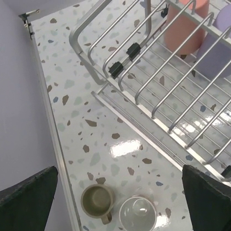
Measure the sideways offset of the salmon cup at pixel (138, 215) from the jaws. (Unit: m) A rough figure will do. Right 0.02 meters.
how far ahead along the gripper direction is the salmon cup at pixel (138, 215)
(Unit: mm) Around 96 millimeters.
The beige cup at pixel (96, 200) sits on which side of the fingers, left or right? Left.
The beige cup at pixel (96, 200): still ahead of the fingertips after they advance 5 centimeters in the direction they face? Yes.
